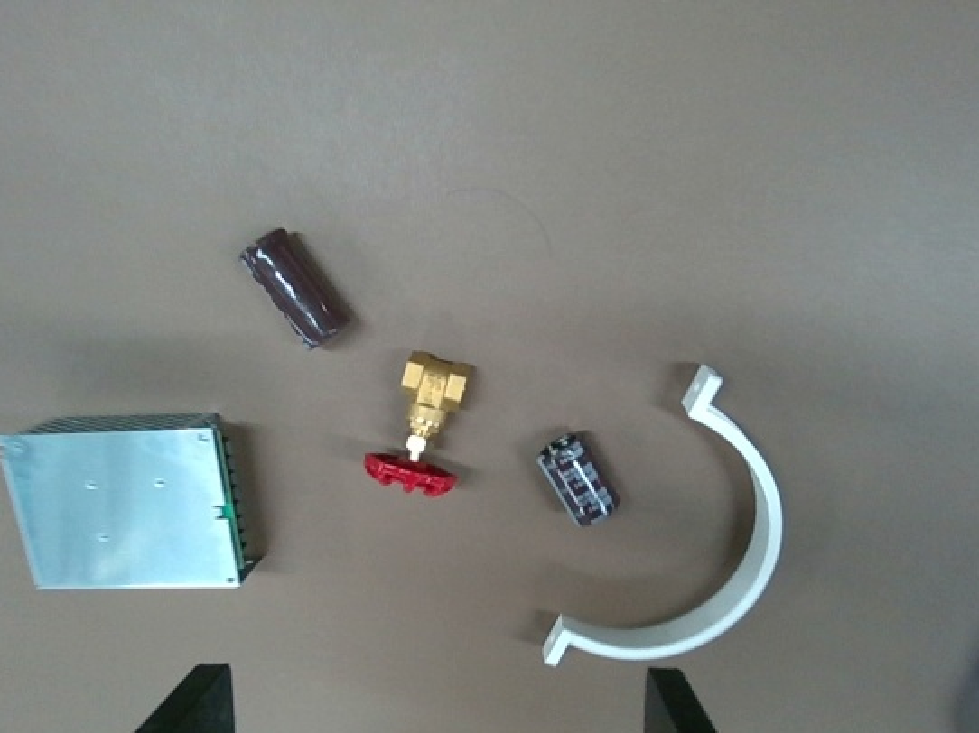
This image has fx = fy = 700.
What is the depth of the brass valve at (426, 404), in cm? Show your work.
True span: about 5.4 cm
Opposite edges: (409, 452), (442, 360)
Span in pixels = sqrt((442 - 409)^2 + (452 - 360)^2) = 98 px
Distance from the camera = focal length * true span / span in pixels = 700 * 5.4 / 98 = 38.6 cm
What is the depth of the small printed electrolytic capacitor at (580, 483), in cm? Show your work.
True span: about 5.1 cm
Opposite edges: (553, 440), (602, 518)
Span in pixels = sqrt((602 - 553)^2 + (518 - 440)^2) = 92 px
Distance from the camera = focal length * true span / span in pixels = 700 * 5.1 / 92 = 38.8 cm
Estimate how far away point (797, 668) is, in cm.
44.1
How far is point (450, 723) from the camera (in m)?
0.47
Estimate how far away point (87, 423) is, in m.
0.41
